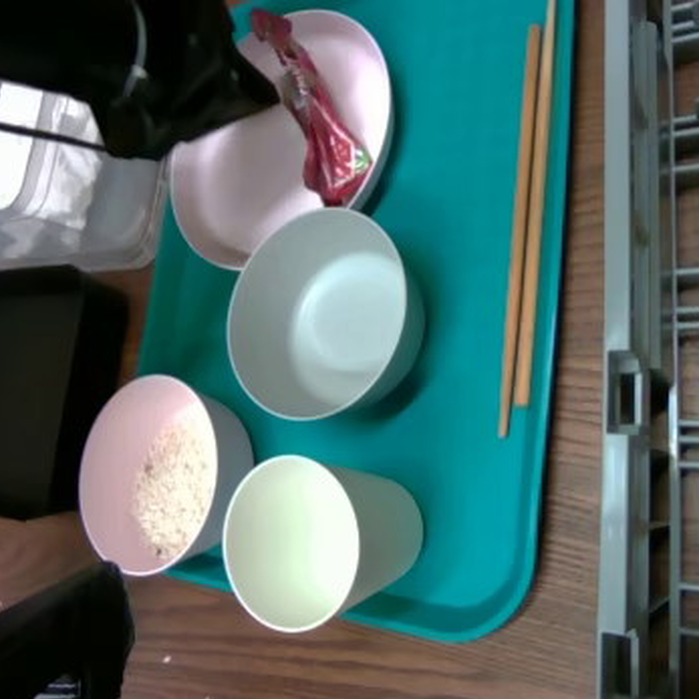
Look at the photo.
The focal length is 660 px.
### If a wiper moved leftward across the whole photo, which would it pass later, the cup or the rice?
the rice

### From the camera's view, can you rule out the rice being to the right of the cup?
yes

